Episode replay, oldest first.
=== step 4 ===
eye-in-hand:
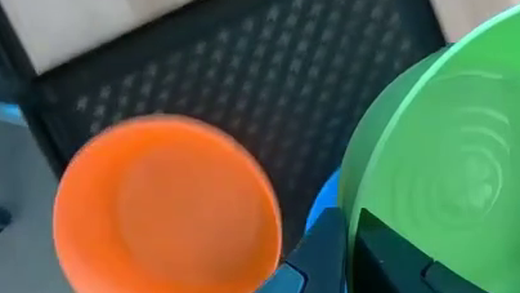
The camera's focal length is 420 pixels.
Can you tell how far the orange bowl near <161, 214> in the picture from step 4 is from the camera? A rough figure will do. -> From where the picture was taken, the orange bowl near <161, 214> in the picture from step 4 is about 26 cm away.
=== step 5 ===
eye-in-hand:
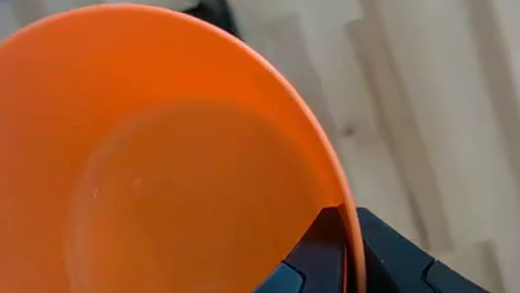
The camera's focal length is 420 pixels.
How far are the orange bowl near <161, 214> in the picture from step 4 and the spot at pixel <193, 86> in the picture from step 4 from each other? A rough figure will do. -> The real-world distance between the orange bowl near <161, 214> in the picture from step 4 and the spot at pixel <193, 86> in the picture from step 4 is approximately 8 cm.
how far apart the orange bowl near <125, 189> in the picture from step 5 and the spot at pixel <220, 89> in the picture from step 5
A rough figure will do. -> As the crow flies, the orange bowl near <125, 189> in the picture from step 5 to the spot at pixel <220, 89> in the picture from step 5 is 5 cm.
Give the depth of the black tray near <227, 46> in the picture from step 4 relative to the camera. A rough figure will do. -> Seen from the camera, the black tray near <227, 46> in the picture from step 4 lies at a depth of 25 cm.
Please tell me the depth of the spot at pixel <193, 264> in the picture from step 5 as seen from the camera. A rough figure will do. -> The spot at pixel <193, 264> in the picture from step 5 appears at a camera distance of 14 cm.
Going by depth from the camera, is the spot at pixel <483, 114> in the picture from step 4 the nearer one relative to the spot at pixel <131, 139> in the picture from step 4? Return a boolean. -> True
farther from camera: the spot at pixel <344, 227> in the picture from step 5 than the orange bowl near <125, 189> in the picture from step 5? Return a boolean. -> False
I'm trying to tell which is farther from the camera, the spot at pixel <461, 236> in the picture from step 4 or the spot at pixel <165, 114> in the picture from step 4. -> Of the spot at pixel <461, 236> in the picture from step 4 and the spot at pixel <165, 114> in the picture from step 4, the one sitting further away is the spot at pixel <165, 114> in the picture from step 4.
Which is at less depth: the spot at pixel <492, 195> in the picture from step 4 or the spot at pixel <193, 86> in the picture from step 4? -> The spot at pixel <492, 195> in the picture from step 4 and the spot at pixel <193, 86> in the picture from step 4 differ in depth, and the closer of them is the spot at pixel <492, 195> in the picture from step 4.
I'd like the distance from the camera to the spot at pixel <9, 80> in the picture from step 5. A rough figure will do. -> From where the picture was taken, the spot at pixel <9, 80> in the picture from step 5 is about 12 cm away.
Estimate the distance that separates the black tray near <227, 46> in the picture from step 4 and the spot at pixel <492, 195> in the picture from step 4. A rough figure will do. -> Going straight from the black tray near <227, 46> in the picture from step 4 to the spot at pixel <492, 195> in the picture from step 4 covers 17 cm.
